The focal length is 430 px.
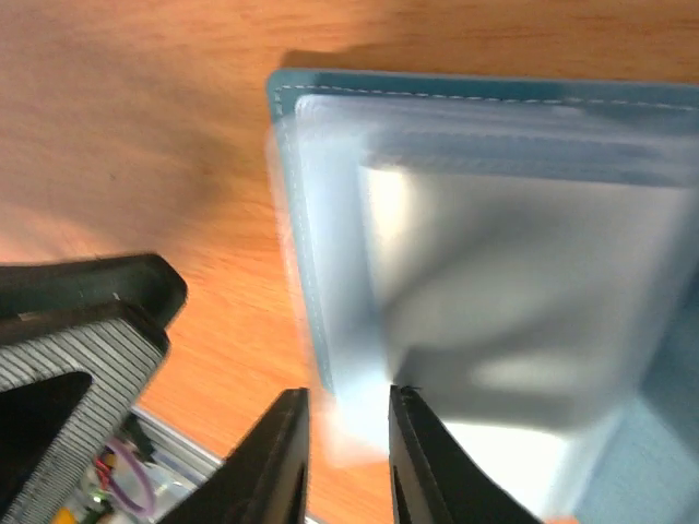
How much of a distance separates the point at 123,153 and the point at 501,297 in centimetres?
13.3

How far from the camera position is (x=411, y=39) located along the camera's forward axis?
77 mm

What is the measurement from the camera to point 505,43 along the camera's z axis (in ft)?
0.227

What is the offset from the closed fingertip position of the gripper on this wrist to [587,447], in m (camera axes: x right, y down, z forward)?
(0.055, 0.009, 0.002)

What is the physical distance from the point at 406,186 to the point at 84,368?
0.245ft

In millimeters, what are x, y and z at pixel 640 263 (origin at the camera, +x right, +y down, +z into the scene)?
(48, 1, 69)

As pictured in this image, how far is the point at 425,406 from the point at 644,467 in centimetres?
6.0

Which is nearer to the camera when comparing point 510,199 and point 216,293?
point 510,199

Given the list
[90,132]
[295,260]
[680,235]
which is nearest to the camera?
[680,235]

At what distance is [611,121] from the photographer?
6.7 centimetres

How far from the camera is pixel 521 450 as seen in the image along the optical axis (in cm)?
9.9

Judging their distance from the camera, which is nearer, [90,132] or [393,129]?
[393,129]

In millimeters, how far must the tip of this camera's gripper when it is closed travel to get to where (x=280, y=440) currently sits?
29

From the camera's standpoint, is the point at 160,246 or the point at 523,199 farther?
the point at 160,246

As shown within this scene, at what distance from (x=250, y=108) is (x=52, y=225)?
0.173 meters

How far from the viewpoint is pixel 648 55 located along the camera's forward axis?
0.061 metres

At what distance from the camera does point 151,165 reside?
0.143m

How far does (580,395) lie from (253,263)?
98 mm

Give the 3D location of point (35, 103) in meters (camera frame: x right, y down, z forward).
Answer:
(-0.119, -0.060, 0.162)

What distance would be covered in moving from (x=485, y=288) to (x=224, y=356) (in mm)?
143

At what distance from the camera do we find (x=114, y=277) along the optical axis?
0.106 m

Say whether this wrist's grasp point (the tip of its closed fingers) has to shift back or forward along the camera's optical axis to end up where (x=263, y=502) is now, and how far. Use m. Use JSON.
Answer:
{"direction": "back", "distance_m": 0.038}

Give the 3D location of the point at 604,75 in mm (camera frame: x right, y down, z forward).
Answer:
(39, -28, 64)

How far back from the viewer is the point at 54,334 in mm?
83

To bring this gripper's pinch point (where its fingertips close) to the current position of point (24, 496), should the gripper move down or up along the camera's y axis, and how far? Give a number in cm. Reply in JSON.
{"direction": "down", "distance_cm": 1.8}

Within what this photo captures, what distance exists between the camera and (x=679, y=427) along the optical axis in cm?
8.7

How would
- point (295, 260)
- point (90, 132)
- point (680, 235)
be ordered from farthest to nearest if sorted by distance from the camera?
point (90, 132) > point (295, 260) > point (680, 235)
